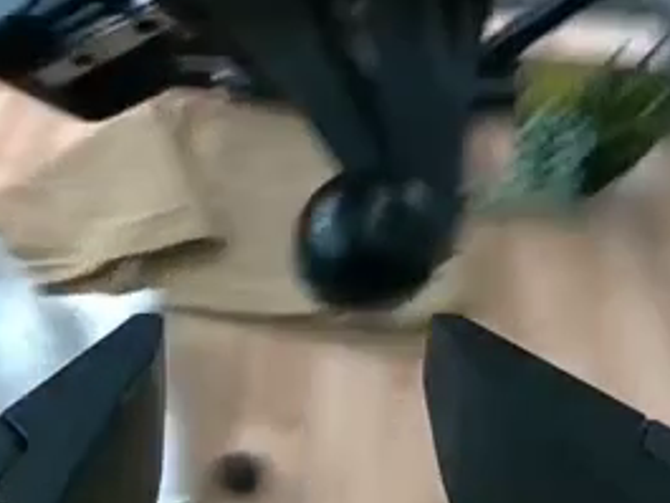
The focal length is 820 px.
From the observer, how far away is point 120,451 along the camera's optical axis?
0.250 ft

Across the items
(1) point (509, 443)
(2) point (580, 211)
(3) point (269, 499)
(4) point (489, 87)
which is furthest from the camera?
(4) point (489, 87)

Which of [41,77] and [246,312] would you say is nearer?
[41,77]

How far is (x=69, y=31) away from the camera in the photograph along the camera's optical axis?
0.20 m

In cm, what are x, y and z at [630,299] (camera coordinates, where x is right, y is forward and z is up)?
(19.7, 58.2, -3.2)

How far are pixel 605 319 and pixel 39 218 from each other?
398 mm

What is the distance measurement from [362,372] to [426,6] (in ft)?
1.23

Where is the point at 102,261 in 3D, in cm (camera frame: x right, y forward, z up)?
(-15.8, 54.2, -0.7)

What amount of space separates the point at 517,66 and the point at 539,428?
0.68 meters

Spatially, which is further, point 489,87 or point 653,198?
point 489,87

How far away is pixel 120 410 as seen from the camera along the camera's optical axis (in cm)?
7.6

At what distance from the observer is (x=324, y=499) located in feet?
1.46

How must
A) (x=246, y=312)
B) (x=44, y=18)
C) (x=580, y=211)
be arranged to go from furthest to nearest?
(x=580, y=211)
(x=246, y=312)
(x=44, y=18)

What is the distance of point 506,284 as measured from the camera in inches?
22.95

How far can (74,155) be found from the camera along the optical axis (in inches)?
25.12

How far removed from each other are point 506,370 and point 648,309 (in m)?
0.52

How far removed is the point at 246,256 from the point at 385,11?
1.383 ft

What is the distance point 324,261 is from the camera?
0.14 m

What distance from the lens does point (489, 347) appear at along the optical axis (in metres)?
0.10

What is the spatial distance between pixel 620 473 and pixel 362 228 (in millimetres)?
72

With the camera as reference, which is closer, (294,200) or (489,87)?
(294,200)

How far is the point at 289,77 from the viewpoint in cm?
16.2

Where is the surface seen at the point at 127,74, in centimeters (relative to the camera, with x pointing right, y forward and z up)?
(-5.6, 21.6, 4.8)
